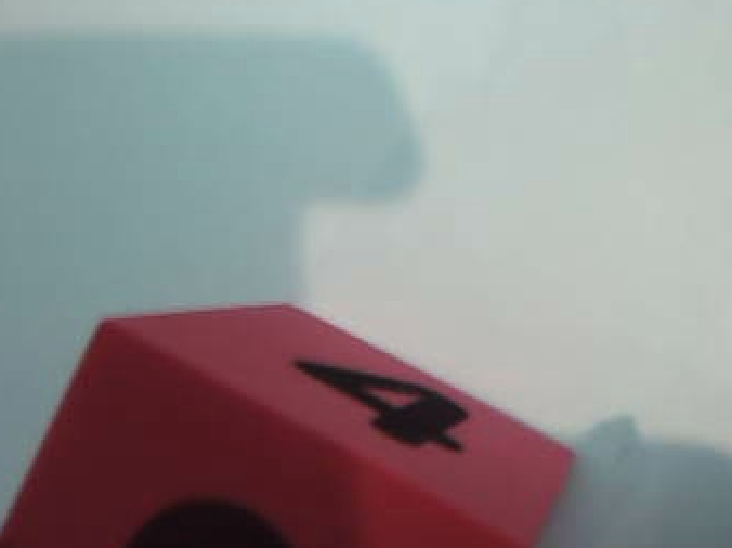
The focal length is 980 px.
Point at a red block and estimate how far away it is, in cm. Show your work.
Location: (260, 510)
Edges: (16, 502), (553, 502)
Size in pixels = 553 - 16 = 537 px
True size ≈ 5.8 cm
Depth = focal length × true size / size in pixels = 980 × 5.8 / 537 = 10.6 cm
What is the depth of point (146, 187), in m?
0.15
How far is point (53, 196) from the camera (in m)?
0.15
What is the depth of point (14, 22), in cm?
15.6
